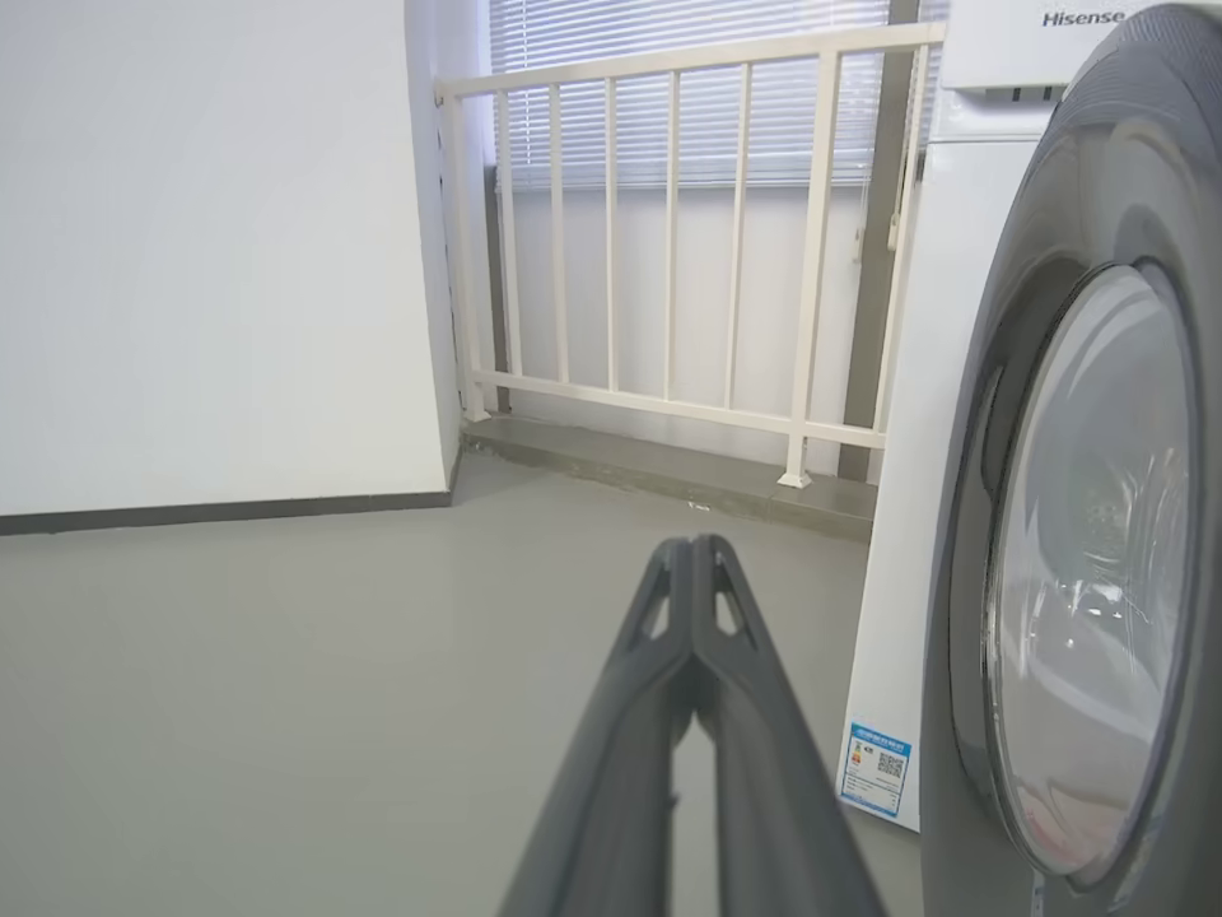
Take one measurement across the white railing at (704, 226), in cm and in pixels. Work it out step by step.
True size ≈ 78.3 cm
Endpoints: (688, 49), (723, 423)
Size in pixels = sqrt((723 - 688)^2 + (423 - 49)^2) = 376 px
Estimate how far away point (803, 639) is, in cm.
100.1
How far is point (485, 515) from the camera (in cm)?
144.6
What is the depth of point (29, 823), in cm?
63.3
